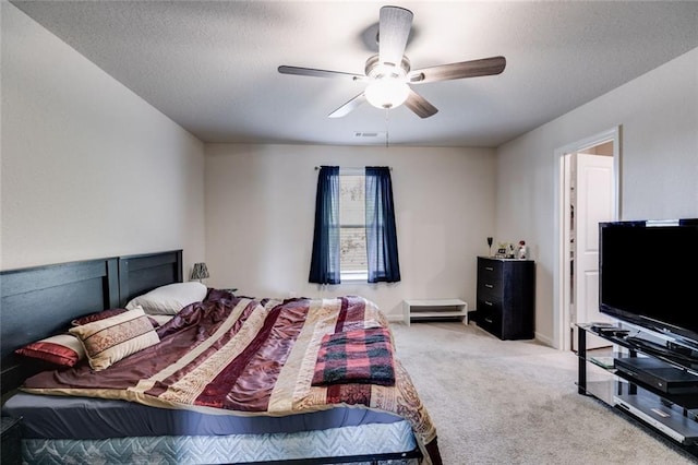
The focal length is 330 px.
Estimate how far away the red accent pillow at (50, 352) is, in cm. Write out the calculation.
Edge pixels: (16, 351), (85, 355)
Actual size: about 37.9 cm
Apparent size = sqrt((85 - 16)^2 + (355 - 351)^2) = 69 px
Distance = focal length * actual size / apparent size = 330 * 37.9 / 69 = 181.3 cm
